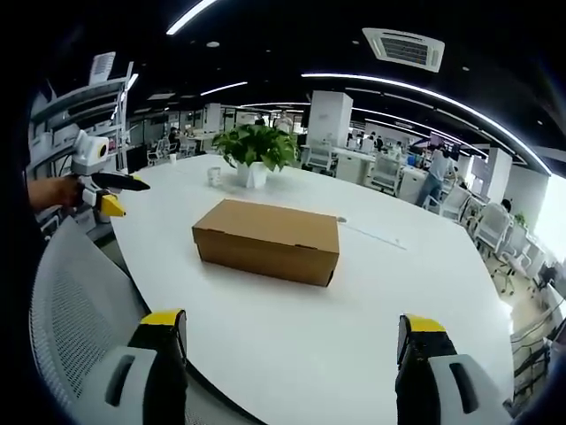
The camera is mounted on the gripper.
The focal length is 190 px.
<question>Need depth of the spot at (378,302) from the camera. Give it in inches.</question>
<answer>approximately 13.2 in</answer>
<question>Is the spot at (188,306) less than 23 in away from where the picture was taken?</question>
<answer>yep</answer>
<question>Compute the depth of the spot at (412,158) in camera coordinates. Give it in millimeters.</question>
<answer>approximately 4612 mm</answer>
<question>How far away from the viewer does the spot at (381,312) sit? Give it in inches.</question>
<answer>approximately 12.2 in</answer>
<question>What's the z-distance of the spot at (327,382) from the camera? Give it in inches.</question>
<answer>approximately 7.6 in</answer>
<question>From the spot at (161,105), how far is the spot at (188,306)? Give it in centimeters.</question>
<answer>approximately 731.9 cm</answer>
